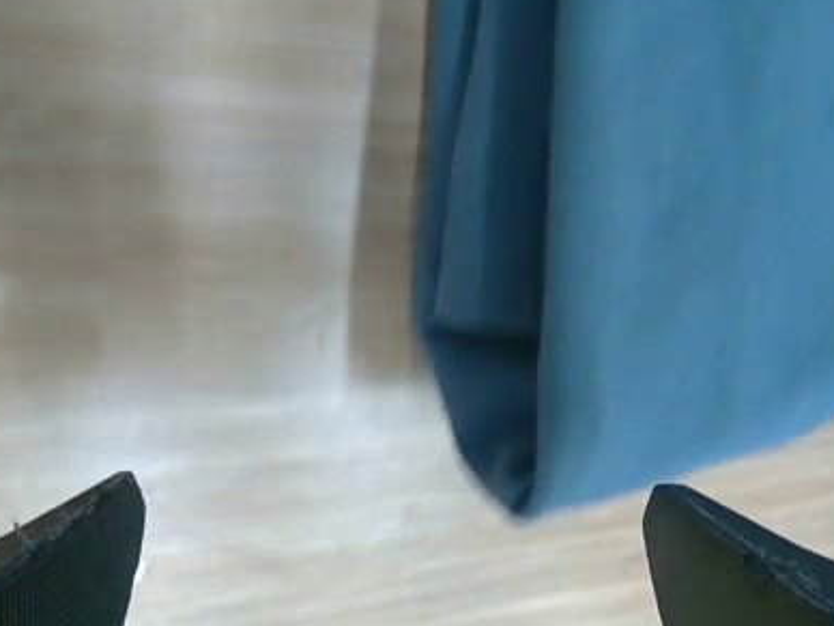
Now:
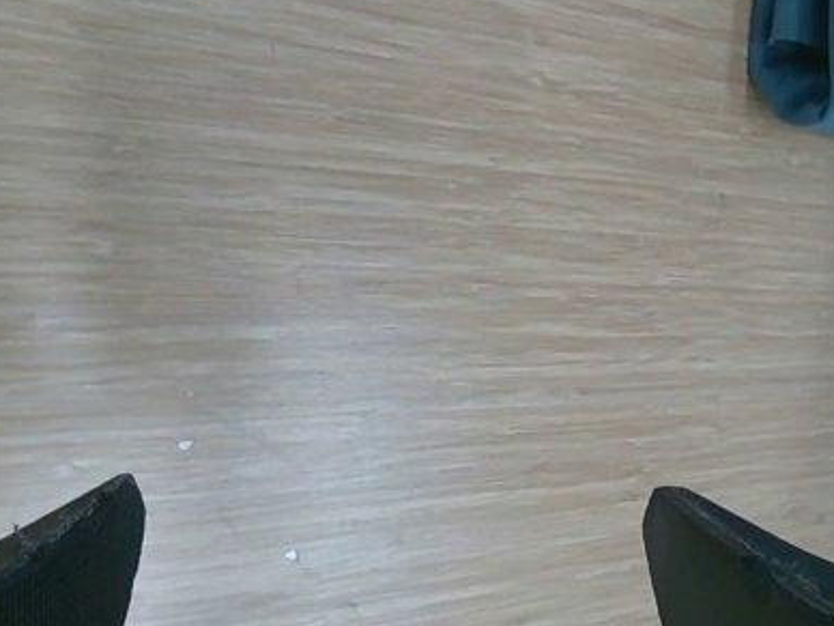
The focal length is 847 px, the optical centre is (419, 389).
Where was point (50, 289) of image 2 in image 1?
out of view
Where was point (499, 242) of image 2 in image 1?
hidden
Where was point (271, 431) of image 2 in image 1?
[267, 543]
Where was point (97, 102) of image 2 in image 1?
out of view
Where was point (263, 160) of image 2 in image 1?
[270, 140]
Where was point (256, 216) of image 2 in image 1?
[255, 234]
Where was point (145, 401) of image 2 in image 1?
hidden
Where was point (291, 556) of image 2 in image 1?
out of view
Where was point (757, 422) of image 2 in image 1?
out of view
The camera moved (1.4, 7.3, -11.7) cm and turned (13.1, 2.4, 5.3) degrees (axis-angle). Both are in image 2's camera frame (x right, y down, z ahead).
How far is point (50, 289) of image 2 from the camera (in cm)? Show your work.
Same point in image 1: out of view, so can't triangulate
Estimated depth ≈ 26.8 cm
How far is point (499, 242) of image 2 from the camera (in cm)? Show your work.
Same point in image 1: hidden, so can't triangulate
Estimated depth ≈ 34.6 cm
